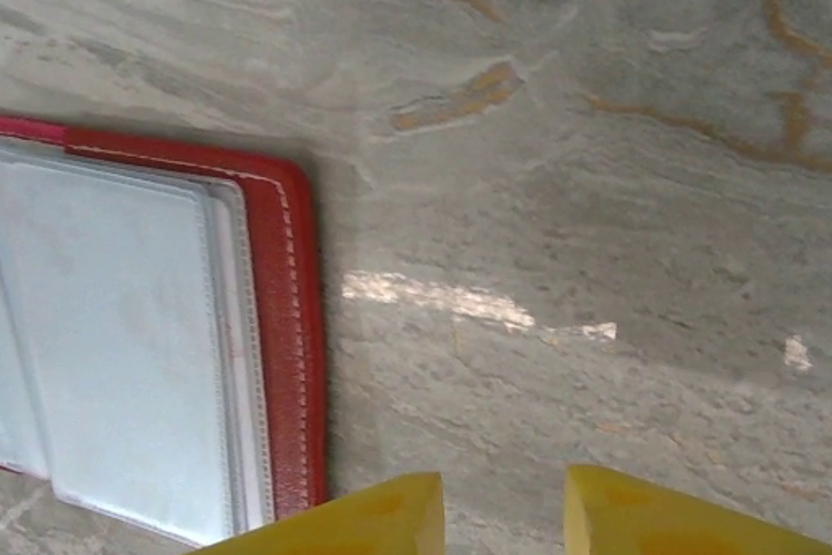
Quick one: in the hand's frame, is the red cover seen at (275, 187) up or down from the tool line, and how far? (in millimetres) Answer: The up/down offset of the red cover seen at (275, 187) from the tool axis, in the end effector's frame, is 34 millimetres up.
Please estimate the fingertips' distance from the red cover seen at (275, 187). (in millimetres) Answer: About 68 millimetres from the red cover seen at (275, 187).
